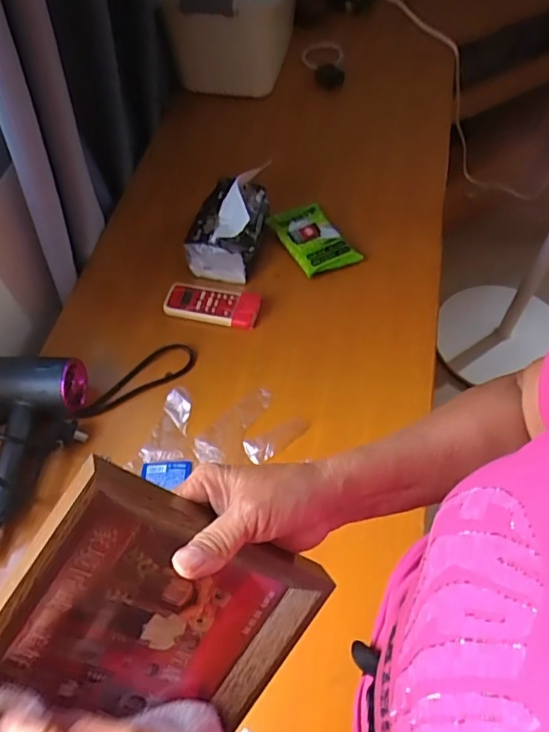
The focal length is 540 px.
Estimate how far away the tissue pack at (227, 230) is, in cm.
79.0
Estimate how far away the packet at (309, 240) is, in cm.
82.3
